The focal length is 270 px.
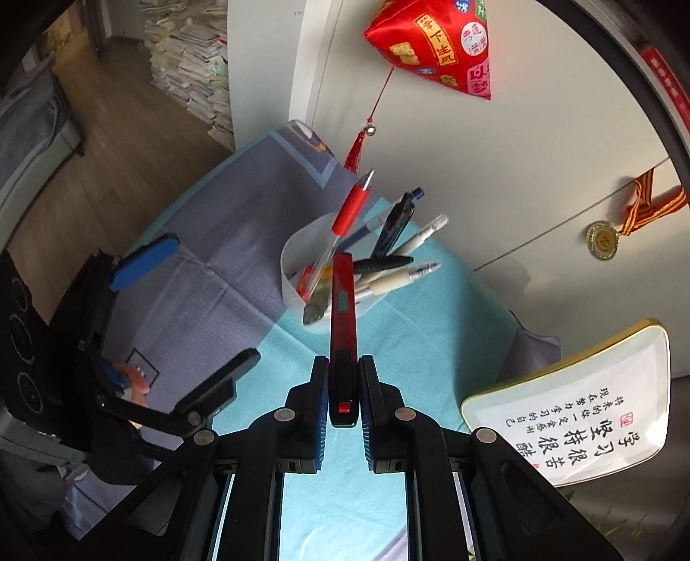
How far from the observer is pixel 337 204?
286 mm

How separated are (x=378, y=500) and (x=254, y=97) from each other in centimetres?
77.4

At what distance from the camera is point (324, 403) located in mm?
94

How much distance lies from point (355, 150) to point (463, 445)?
1.403 feet

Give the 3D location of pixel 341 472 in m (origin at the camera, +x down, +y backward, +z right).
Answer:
(0.176, -0.221, -0.001)

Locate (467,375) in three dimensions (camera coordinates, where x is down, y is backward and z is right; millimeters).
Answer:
(93, -274, 144)

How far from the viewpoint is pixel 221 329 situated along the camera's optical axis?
22.8 cm

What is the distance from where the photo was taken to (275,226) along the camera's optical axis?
263 millimetres

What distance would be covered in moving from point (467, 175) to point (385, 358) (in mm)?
358

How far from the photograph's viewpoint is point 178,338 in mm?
216

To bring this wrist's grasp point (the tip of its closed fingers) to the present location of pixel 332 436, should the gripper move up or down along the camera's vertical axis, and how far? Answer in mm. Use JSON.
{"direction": "down", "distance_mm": 99}

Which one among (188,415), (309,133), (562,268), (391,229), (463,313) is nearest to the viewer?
(188,415)

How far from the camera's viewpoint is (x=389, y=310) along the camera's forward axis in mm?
270

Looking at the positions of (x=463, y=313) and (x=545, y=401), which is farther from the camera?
(x=463, y=313)

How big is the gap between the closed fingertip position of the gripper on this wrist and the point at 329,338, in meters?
0.120

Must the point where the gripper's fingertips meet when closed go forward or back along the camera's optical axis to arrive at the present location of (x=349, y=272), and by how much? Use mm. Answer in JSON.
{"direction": "forward", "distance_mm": 23}

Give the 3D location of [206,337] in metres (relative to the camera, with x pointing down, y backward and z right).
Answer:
(0.040, -0.224, -0.127)

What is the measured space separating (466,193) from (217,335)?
46.5cm

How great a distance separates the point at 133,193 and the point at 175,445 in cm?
98.8

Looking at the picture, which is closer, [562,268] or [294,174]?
[294,174]

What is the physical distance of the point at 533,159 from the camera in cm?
28.8

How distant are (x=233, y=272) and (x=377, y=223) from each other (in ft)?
0.493

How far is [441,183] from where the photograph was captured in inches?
17.90

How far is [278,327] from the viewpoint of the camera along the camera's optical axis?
0.790 ft

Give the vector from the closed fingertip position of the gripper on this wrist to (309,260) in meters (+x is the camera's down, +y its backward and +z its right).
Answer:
(-0.060, -0.051, -0.024)

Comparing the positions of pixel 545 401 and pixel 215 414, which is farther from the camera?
pixel 545 401

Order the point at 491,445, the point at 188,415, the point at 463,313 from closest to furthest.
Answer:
the point at 491,445 → the point at 188,415 → the point at 463,313
